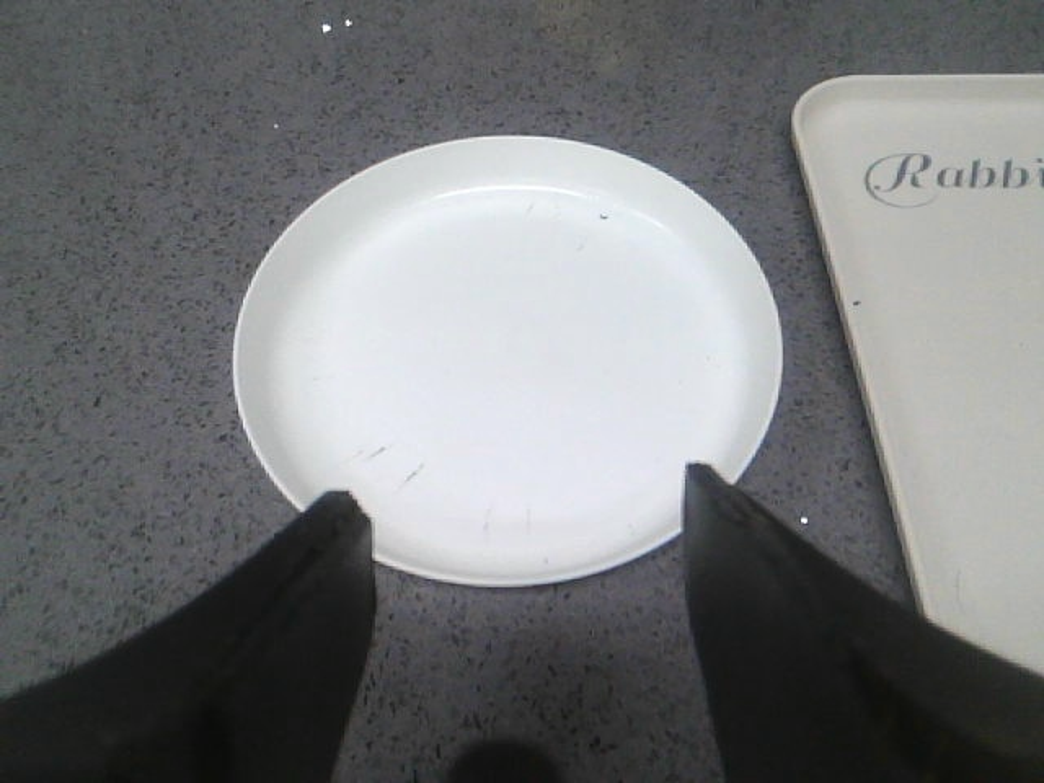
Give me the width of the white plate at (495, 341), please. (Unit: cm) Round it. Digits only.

18

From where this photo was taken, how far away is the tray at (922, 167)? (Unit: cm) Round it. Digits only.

33

